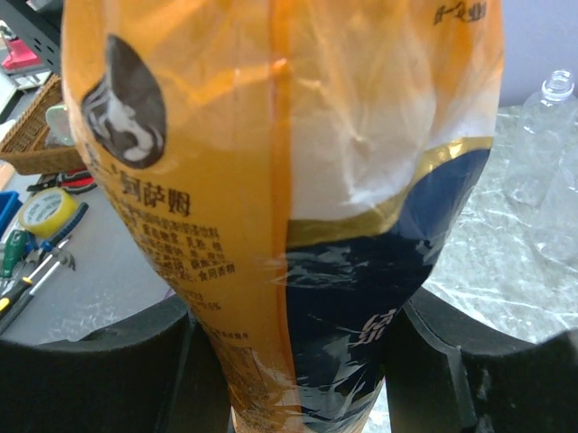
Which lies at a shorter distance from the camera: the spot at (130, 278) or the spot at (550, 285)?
the spot at (550, 285)
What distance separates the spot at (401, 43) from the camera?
I'd say 5.3 cm.
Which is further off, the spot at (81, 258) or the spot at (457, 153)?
The spot at (81, 258) is farther.
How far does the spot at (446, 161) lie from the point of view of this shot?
The spot at (446, 161) sits about 6.4 cm away.
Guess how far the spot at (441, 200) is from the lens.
Roughly 6.7 cm from the viewpoint.
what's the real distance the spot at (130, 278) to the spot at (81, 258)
About 12.3 cm.
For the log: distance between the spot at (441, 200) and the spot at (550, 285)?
That's roughly 52.4 cm.
